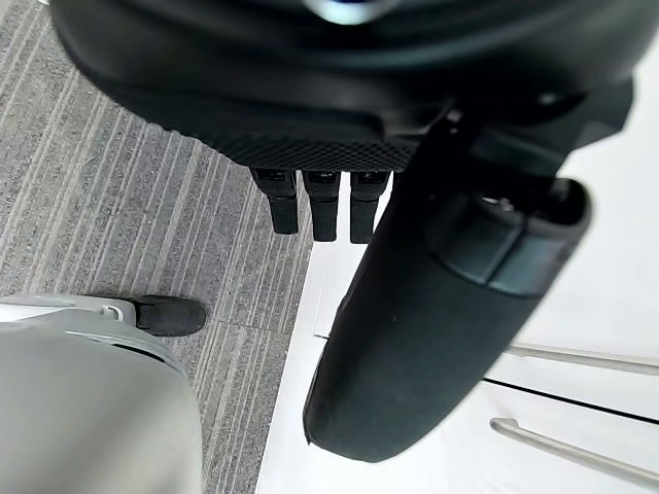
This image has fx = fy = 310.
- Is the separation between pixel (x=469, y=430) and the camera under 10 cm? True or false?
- false
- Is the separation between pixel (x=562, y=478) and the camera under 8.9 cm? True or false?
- false
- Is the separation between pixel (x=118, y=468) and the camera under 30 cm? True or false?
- true
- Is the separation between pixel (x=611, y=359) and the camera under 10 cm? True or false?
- false
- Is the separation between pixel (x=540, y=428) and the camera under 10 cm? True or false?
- false
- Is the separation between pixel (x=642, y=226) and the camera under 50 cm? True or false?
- true
